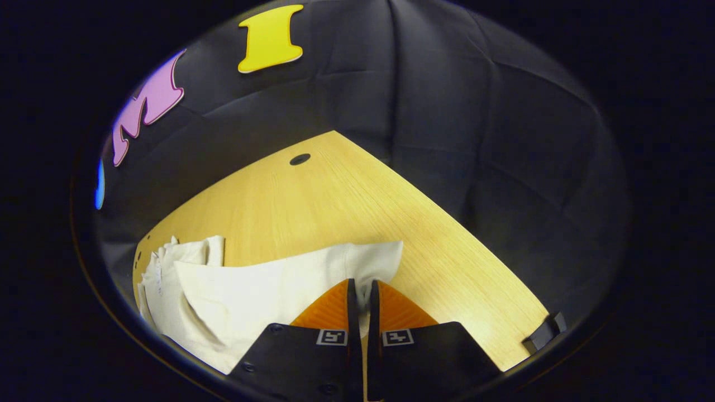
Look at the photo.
Tell me: the spot at (296,242) or the wooden table @ (346,195), which is nearer the camera? -> spot at (296,242)
Which one is farther, camera-wise: the spot at (477,116) or the spot at (335,217)? -> spot at (477,116)
What distance separates the spot at (462,113) from the camera (inches)? -> 13.8
What's the depth to the spot at (280,319) (inches)? -> 5.2
What's the depth to the spot at (251,308) (inches)? -> 5.6
What is the direct line distance between the spot at (251,308) and the spot at (477,116) (inches)? -> 23.8
